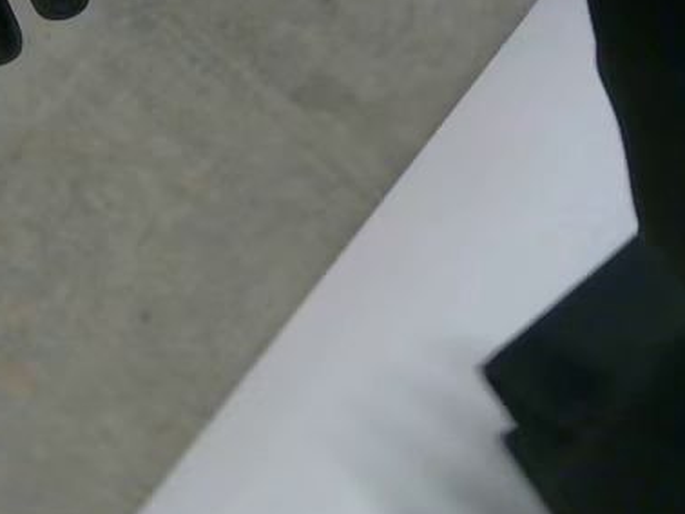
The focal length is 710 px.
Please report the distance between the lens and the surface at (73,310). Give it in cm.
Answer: 55.2 cm
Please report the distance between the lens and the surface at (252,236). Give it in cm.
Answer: 59.9 cm
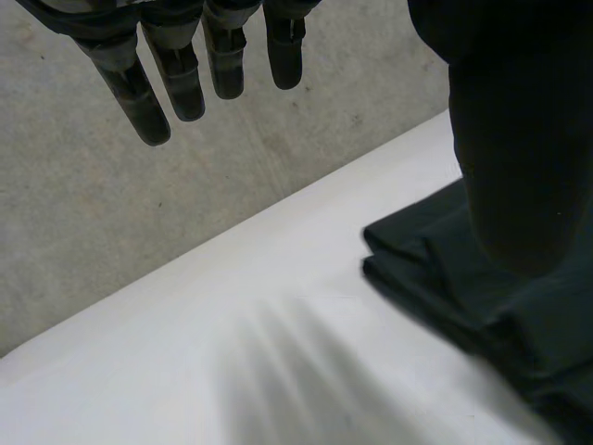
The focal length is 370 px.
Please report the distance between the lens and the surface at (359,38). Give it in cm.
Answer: 71.2 cm
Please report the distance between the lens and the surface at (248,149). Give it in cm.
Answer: 67.6 cm
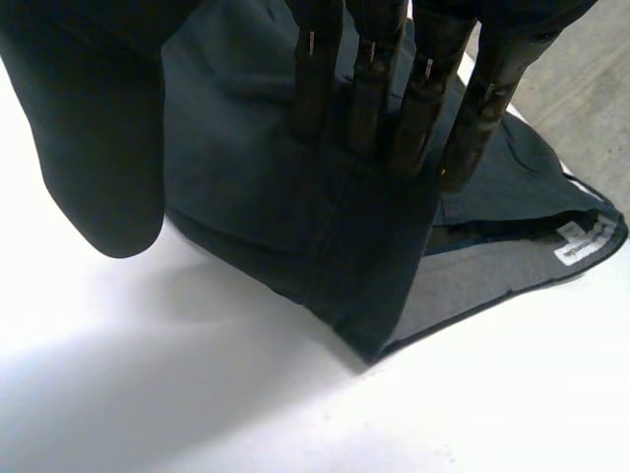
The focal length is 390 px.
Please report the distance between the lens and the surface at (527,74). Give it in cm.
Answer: 64.0 cm
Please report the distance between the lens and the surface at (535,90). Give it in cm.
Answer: 63.1 cm
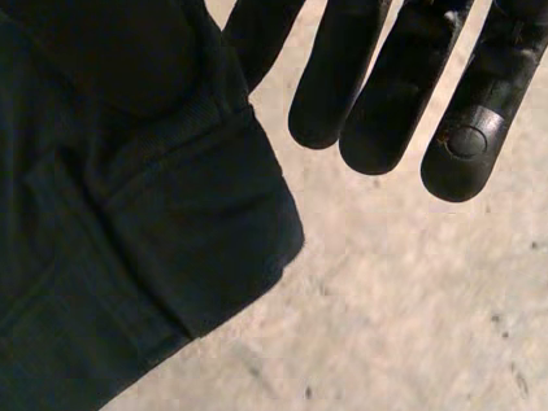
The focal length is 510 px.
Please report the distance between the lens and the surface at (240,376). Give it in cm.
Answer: 54.6 cm
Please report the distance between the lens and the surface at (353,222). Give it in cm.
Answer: 63.2 cm
